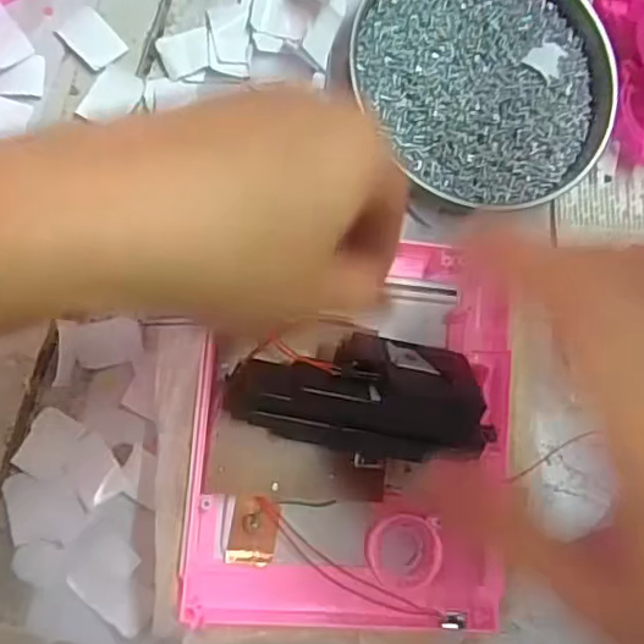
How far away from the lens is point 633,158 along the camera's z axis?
0.370 metres

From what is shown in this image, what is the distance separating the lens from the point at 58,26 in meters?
0.315

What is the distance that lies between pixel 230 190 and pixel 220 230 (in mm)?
10

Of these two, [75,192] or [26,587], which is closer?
[75,192]

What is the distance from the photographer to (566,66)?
361mm

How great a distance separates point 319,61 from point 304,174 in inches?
7.58

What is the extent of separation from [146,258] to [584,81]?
29.4cm

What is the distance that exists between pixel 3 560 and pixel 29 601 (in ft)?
0.070

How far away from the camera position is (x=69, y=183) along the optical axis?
145 mm

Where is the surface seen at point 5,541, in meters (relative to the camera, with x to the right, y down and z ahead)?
(-0.135, 0.094, 0.295)

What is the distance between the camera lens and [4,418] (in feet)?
0.957

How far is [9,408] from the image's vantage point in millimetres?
292

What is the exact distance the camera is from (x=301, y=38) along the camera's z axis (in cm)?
34.2

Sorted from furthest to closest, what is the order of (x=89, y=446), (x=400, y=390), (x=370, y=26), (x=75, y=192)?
(x=370, y=26) → (x=89, y=446) → (x=400, y=390) → (x=75, y=192)

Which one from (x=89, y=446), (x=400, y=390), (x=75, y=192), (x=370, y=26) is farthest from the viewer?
(x=370, y=26)

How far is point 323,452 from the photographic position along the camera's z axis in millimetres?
289

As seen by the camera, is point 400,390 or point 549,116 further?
point 549,116

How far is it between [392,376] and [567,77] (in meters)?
0.194

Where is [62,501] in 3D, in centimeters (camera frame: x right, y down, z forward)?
(-11.3, 7.8, 30.3)

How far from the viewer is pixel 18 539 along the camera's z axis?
0.296m

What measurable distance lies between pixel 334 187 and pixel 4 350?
0.607ft

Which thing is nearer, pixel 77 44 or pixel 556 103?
pixel 77 44

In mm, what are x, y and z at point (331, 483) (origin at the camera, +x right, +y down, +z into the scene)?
(4, 67, 291)
